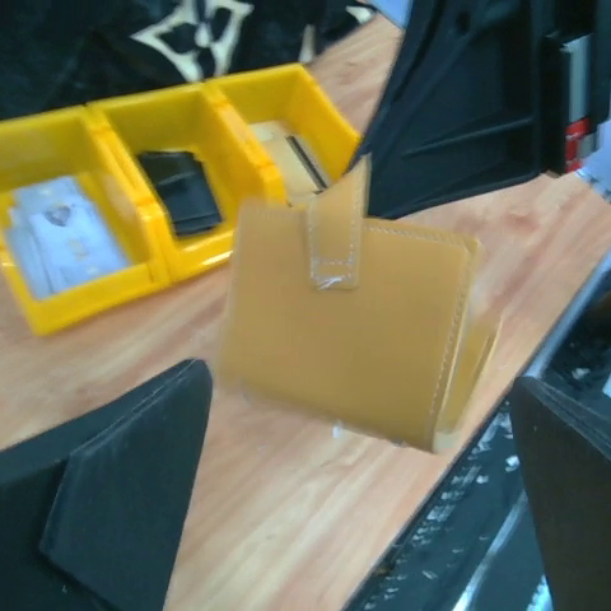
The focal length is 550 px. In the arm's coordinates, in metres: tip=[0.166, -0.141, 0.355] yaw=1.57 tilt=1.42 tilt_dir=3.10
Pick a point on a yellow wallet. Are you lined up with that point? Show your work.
Yellow wallet: at (359, 343)
Going straight down, the gripper lands at: (238, 550)
Gap right in the picture ≈ 0.012 m
Gap up in the picture ≈ 0.033 m
Picture right, in the arm's axes = (cos(yaw), sin(yaw)) = (cos(1.57), sin(1.57)) = (0.001, 1.000)
Picture up, in the arm's axes = (-sin(yaw), cos(yaw)) = (-1.000, 0.001)
Move = gap right × picture right + gap up × picture up = 0.012 × (0.001, 1.000) + 0.033 × (-1.000, 0.001) = (-0.033, 0.012) m
Goal = tip + move = (0.166, -0.141) + (-0.033, 0.012) = (0.133, -0.129) m
Distance to move = √((-0.033)² + 0.012²) = 0.035 m
Lined up (within 0.02 m)? 0.035 ≥ 0.02, so no
